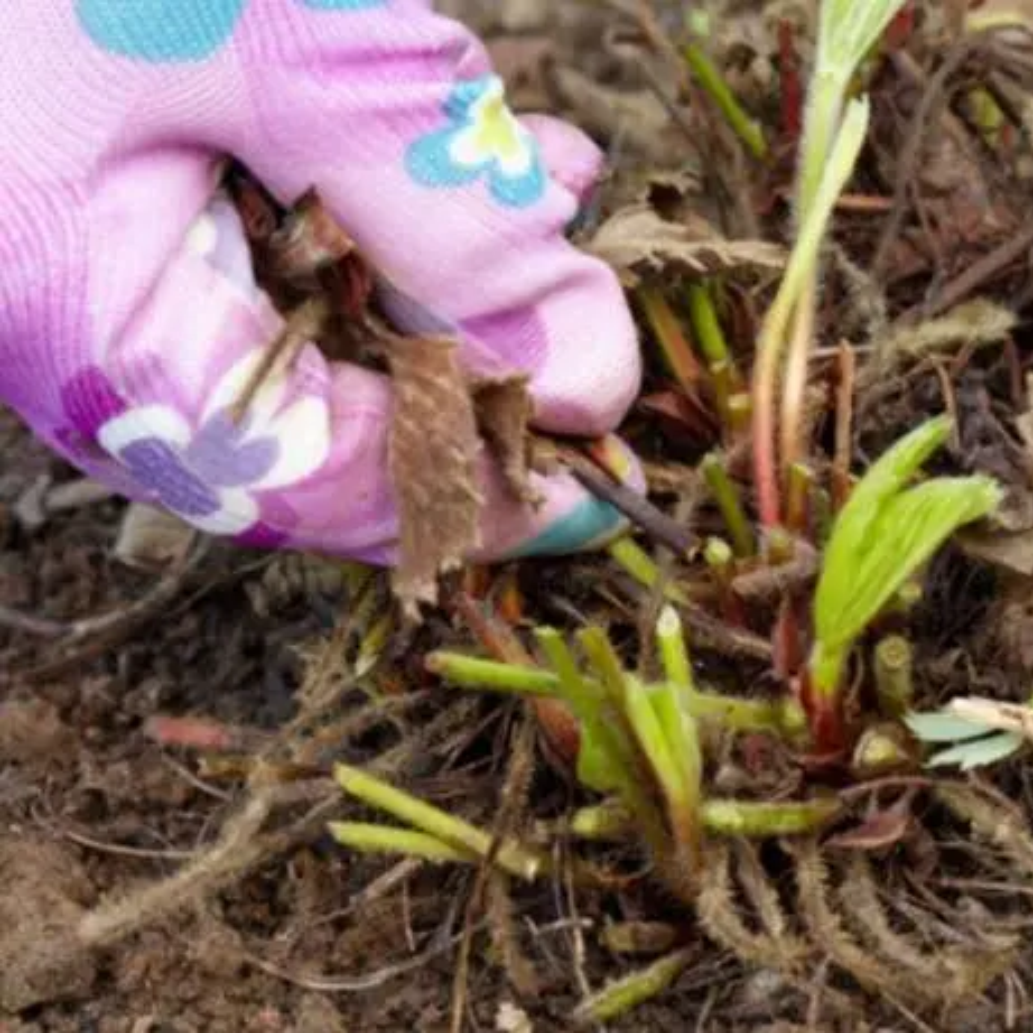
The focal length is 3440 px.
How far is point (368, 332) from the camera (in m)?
0.450
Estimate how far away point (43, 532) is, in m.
0.548
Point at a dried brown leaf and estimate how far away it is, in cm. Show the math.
Pixel: (431, 464)
Edges: (431, 339), (431, 601)
Apparent size = 601 − 339 = 262 px
Actual size ≈ 3.4 cm
Depth = focal length × actual size ÷ apparent size = 3440 × 3.4 ÷ 262 = 44.6 cm
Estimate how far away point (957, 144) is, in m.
0.534
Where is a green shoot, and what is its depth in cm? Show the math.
Pixel: (798, 301)
Edges: (762, 520), (852, 104)
Apparent size = √((852 − 762)² + (520 − 104)²) = 426 px
Actual size ≈ 5.9 cm
Depth = focal length × actual size ÷ apparent size = 3440 × 5.9 ÷ 426 = 47.6 cm
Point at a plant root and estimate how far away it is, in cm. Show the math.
Pixel: (868, 960)
Edges: (796, 872), (953, 1011)
Apparent size = √((953 − 796)² + (1011 − 872)²) = 210 px
Actual size ≈ 2.7 cm
Depth = focal length × actual size ÷ apparent size = 3440 × 2.7 ÷ 210 = 44.2 cm
